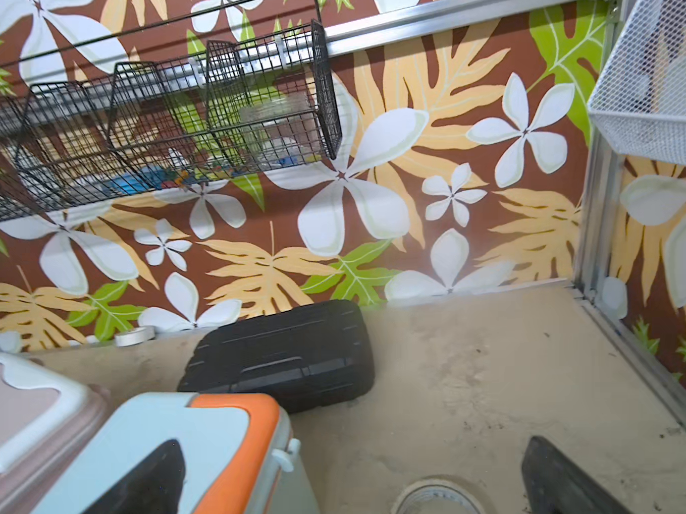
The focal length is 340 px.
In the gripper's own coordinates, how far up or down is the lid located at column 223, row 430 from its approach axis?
Down 12.2 centimeters.
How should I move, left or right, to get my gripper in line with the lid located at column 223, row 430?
Left.
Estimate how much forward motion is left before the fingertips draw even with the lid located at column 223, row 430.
About 10.7 centimeters.
